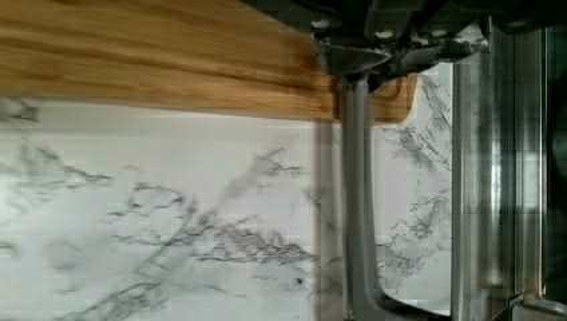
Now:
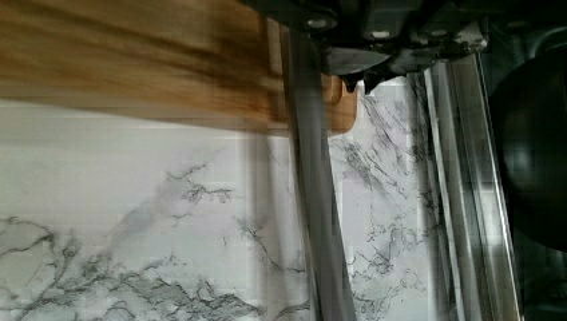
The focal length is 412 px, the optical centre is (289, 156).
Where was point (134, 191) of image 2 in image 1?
[233, 169]
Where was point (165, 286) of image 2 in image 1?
[250, 235]
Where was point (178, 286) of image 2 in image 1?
[258, 236]
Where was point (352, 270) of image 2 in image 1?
[393, 233]
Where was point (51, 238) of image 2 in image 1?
[181, 200]
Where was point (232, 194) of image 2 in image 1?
[301, 170]
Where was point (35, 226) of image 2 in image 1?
[172, 192]
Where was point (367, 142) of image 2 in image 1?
[422, 125]
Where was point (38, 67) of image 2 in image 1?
[180, 93]
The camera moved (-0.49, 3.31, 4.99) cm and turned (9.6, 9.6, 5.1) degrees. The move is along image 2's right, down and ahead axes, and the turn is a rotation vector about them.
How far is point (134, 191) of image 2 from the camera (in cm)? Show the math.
In image 1: (233, 169)
Lens distortion: small
Corrected for the turn = (233, 169) rotated by (-9.6, -9.6, -5.1) degrees = (163, 250)
Shift in y = 250 − 191 = 59 px
Pixels from centre = 250 − 156 = 94 px
Depth = (focal length × move down − pixels from centre × move ahead) ÷ shift = (412 × 3.31 − 94 × 4.99) ÷ 59 = (1363.72 − 469.06) ÷ 59 = 894.66 ÷ 59 = 15.2 cm
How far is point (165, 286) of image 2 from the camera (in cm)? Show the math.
In image 1: (250, 235)
Lens distortion: small
Corrected for the turn = (250, 235) rotated by (-9.6, -9.6, -5.1) degrees = (186, 320)
Shift in y = 320 − 286 = 34 px
Pixels from centre = 320 − 156 = 164 px
Depth = (focal length × move down − pixels from centre × move ahead) ÷ shift = (412 × 3.31 − 164 × 4.99) ÷ 34 = (1363.72 − 818.36) ÷ 34 = 545.36 ÷ 34 = 16.0 cm
